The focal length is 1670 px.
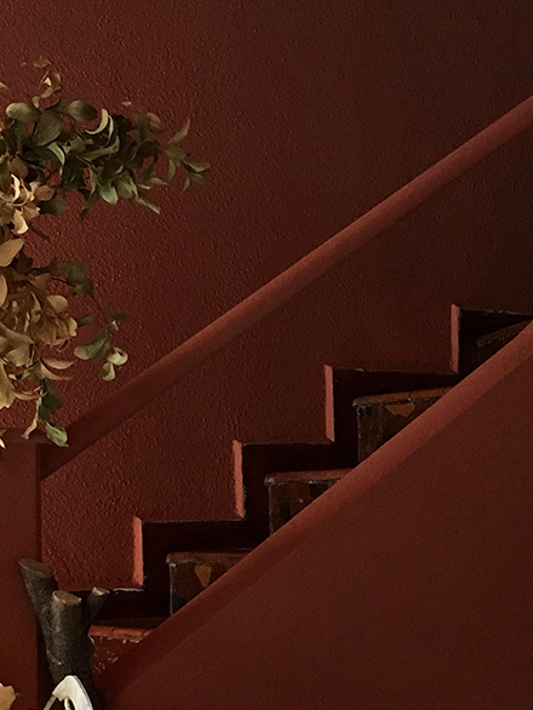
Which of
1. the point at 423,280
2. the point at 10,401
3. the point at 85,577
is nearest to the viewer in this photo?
the point at 10,401

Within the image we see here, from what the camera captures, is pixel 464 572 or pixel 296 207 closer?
pixel 464 572

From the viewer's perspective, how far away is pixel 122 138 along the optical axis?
9.54ft

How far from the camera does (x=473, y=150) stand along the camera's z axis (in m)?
3.79

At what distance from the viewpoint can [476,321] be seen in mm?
5070

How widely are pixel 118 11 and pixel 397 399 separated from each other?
4.13 ft

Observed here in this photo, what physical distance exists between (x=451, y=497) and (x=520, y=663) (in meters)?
0.42

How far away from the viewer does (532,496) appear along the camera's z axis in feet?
12.1

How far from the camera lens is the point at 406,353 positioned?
5.01 metres

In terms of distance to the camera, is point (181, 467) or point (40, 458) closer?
point (40, 458)

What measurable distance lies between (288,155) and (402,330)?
0.63 metres

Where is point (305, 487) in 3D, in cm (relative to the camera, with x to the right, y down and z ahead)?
(10, 35, 444)

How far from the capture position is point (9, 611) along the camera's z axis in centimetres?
291

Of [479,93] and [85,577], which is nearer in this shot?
[85,577]

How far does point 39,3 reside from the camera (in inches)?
171

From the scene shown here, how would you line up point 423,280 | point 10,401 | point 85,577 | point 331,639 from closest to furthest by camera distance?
1. point 10,401
2. point 331,639
3. point 85,577
4. point 423,280

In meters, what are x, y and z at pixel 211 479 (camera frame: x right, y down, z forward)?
(-0.15, 0.34, 4.53)

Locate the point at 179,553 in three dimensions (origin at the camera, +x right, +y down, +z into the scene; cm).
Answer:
(-22, 50, 424)

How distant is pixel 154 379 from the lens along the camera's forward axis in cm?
316

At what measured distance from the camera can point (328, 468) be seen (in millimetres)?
4631

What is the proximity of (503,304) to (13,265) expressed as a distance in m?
2.69

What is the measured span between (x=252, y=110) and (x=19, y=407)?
3.84 feet

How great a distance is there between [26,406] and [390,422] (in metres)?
1.09
